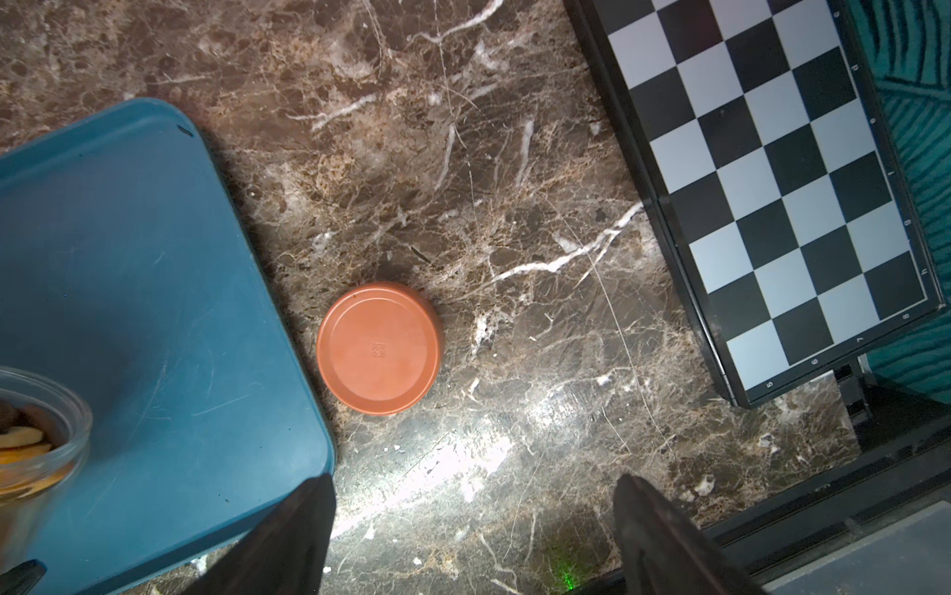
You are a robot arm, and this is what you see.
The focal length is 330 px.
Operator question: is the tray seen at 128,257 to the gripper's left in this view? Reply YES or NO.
YES
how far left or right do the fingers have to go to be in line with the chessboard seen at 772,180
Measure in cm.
18.7 cm right
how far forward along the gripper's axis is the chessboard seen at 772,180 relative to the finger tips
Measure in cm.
15.7 cm
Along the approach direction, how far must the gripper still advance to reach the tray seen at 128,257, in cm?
14.4 cm
